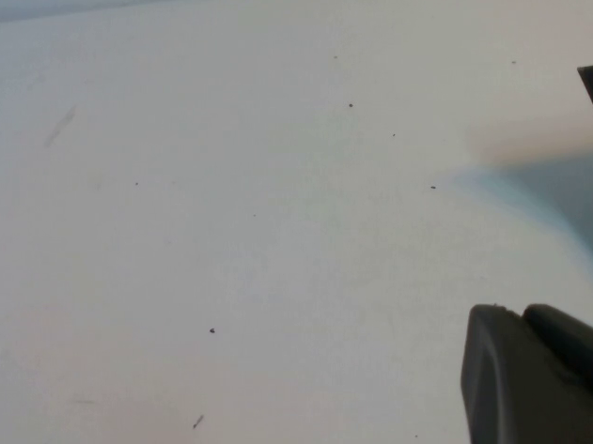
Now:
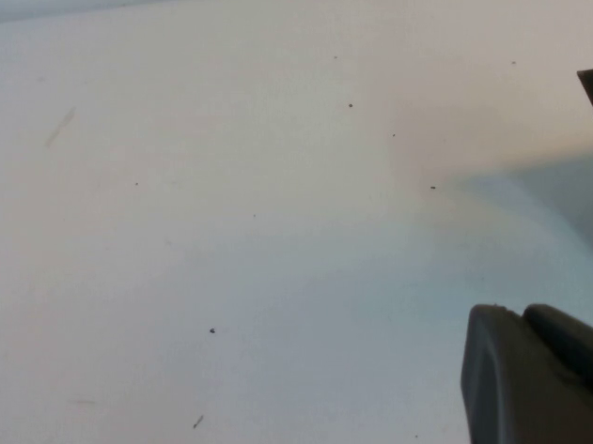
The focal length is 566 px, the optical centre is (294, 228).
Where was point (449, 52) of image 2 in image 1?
[449, 51]
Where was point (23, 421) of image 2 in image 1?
[23, 420]
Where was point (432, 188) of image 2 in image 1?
[432, 187]
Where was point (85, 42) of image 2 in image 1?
[86, 42]
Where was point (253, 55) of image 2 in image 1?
[253, 55]
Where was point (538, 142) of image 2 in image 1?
[538, 141]
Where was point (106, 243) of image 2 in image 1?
[106, 243]
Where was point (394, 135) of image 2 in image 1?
[393, 134]
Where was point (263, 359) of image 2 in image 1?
[262, 359]
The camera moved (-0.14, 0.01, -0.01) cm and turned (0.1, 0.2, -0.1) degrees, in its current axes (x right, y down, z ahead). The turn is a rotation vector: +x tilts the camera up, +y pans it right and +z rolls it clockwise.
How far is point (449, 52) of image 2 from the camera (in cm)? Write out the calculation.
Same point in image 1: (449, 51)
Lens distortion: small
Corrected for the turn = (449, 51) rotated by (-0.1, -0.2, 0.1) degrees = (447, 53)
Parallax in x = 447 - 449 = -2 px, too small to triangulate
Depth ≈ 41.9 cm
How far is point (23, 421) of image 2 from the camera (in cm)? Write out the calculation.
Same point in image 1: (23, 420)
Lens distortion: small
Corrected for the turn = (23, 420) rotated by (-0.1, -0.2, 0.1) degrees = (20, 421)
Parallax in x = 20 - 23 = -3 px, too small to triangulate
Depth ≈ 26.3 cm
